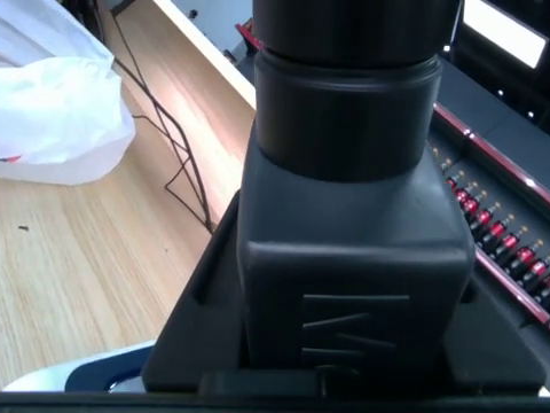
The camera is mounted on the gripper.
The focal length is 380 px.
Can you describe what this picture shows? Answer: A black gripper part fills the middle of the view above a light wood-grain surface, with a white plastic bag and dark cables on the left and a row of red and black parts on the right.
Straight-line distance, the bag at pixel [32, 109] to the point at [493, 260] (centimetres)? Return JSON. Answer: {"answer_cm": 173.7}
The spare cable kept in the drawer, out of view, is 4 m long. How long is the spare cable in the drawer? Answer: 4 m
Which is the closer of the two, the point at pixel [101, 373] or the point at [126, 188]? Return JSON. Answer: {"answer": "point at pixel [101, 373]"}
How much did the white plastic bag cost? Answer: I can't tell its price from the photo.
